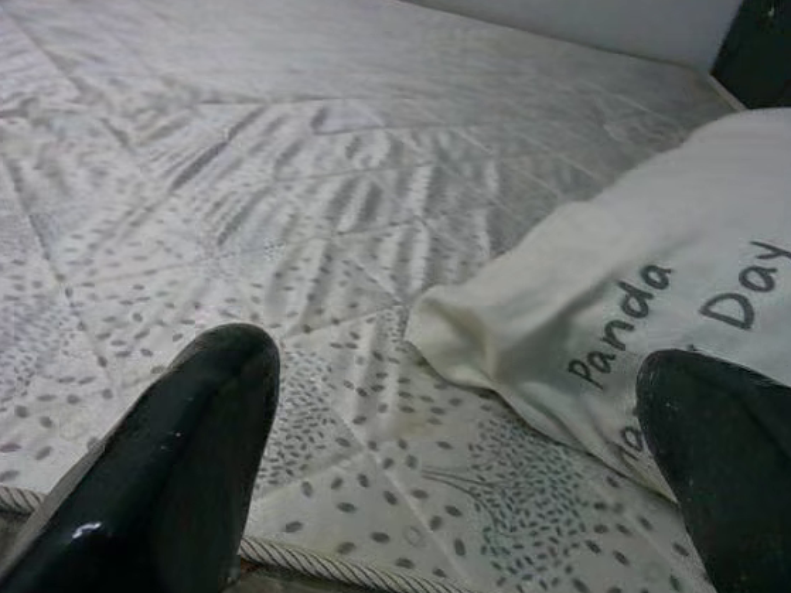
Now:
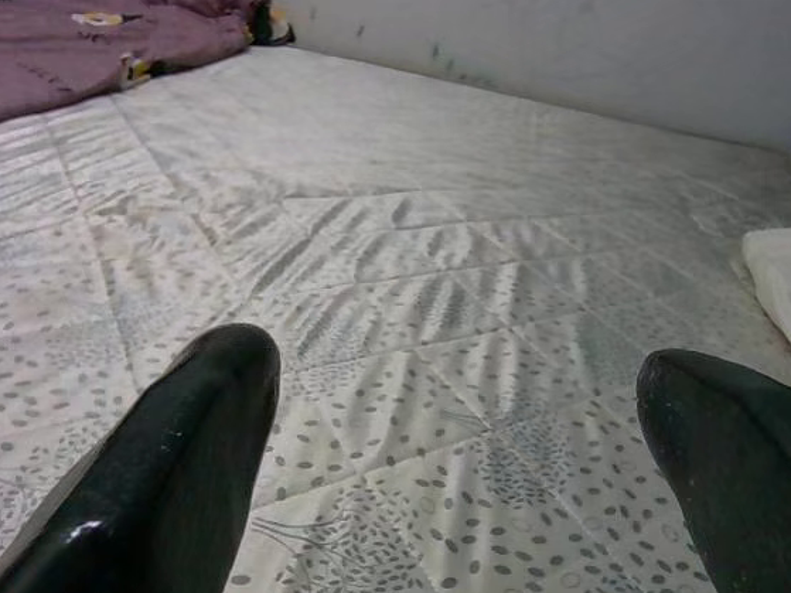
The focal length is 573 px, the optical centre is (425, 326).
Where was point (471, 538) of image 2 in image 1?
[380, 387]
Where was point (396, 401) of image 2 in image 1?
[313, 281]
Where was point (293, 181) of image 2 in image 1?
[207, 88]
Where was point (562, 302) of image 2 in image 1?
[474, 198]
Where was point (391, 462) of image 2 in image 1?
[307, 329]
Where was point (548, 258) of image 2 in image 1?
[463, 161]
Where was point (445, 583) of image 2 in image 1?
[355, 421]
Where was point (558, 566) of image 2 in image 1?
[457, 406]
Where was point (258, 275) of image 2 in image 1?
[174, 174]
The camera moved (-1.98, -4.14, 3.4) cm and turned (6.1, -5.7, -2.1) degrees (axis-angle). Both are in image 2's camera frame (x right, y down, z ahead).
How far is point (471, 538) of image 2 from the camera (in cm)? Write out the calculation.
Match in image 1: (380, 387)
Lens distortion: small
Corrected for the turn = (380, 387) rotated by (-6.1, 5.7, 2.1) degrees = (433, 449)
Shift in y = 449 - 538 = -89 px
Pixels from centre = 449 - 326 = 123 px
Depth = (focal length · move down - pixels from centre · move ahead) / shift = (573 · (-4.14) - 123 · 3.4) / (-89) = (-2372.22 - 418.2) / (-89) = -2790.42 / (-89) = 31.4 cm
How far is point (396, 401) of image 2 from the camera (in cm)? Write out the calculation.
Match in image 1: (313, 281)
Lens distortion: small
Corrected for the turn = (313, 281) rotated by (-6.1, 5.7, 2.1) degrees = (372, 339)
Shift in y = 339 - 401 = -62 px
Pixels from centre = 339 - 326 = 13 px
Depth = (focal length · move down - pixels from centre · move ahead) / shift = (573 · (-4.14) - 13 · 3.4) / (-62) = (-2372.22 - 44.2) / (-62) = -2416.42 / (-62) = 39.0 cm
